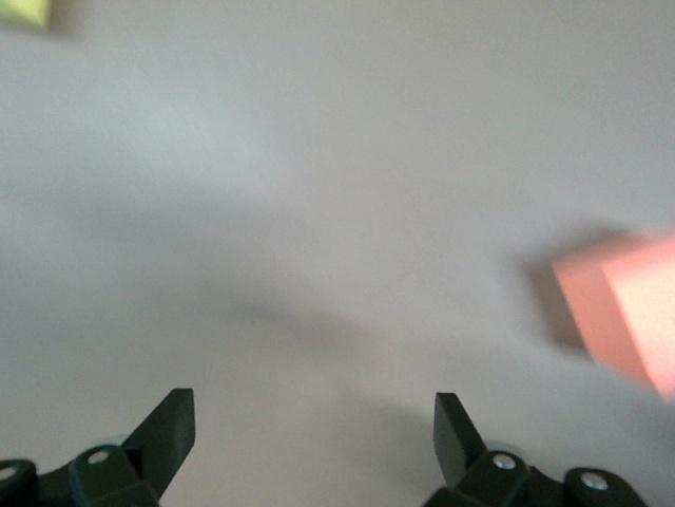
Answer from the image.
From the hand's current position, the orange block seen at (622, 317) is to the right.
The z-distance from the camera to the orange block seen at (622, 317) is 193mm.
